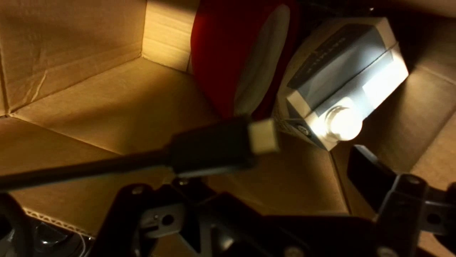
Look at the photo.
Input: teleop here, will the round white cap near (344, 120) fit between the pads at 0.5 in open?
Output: no
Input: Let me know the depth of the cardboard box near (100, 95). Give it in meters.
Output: 0.285 m.
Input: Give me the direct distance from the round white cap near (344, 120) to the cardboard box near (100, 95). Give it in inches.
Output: Just about 9.7 in.
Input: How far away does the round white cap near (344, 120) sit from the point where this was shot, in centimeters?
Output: Estimated at 19.8 cm.
